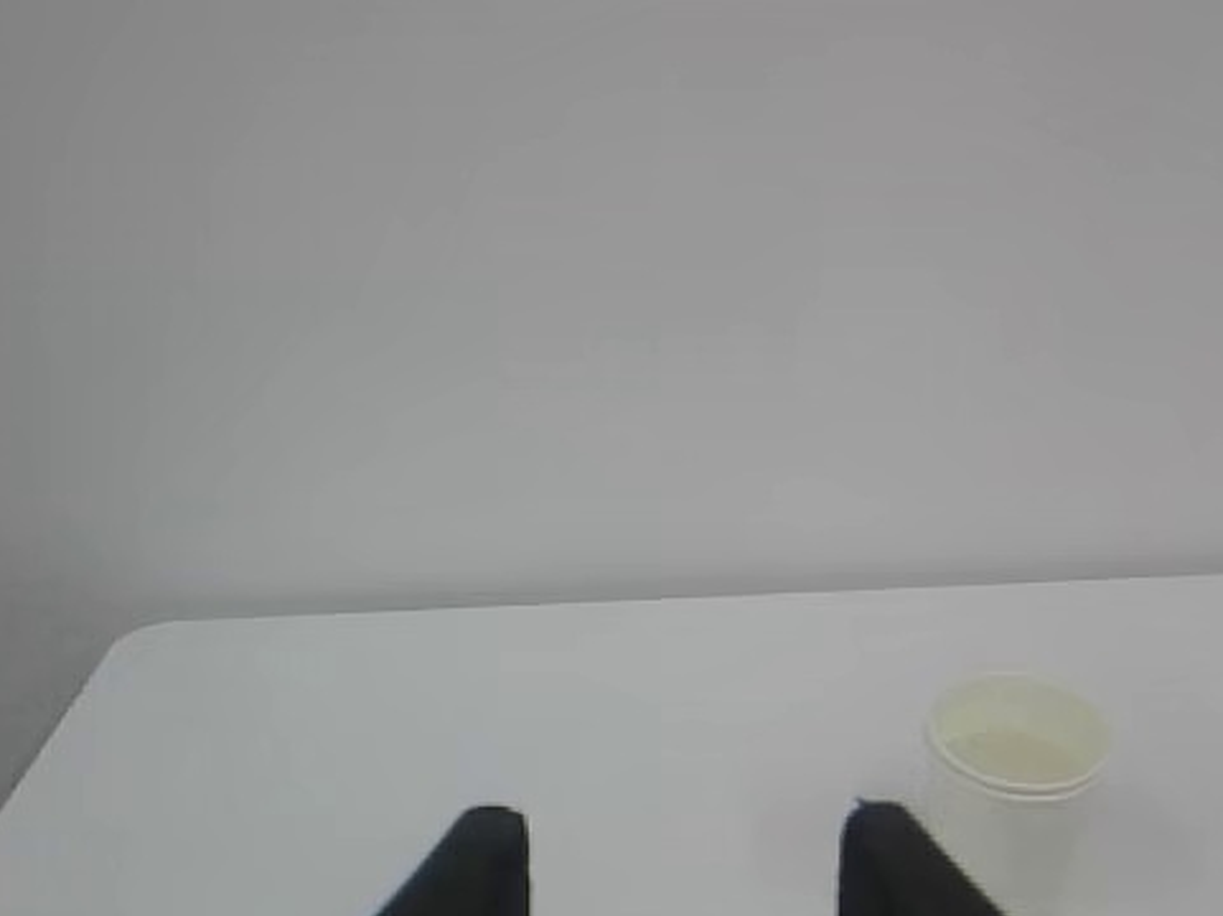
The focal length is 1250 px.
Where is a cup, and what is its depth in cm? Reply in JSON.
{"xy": [1020, 744], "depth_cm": 51.7}
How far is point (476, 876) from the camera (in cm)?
10.1
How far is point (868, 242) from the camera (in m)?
0.636
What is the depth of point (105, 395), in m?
0.671
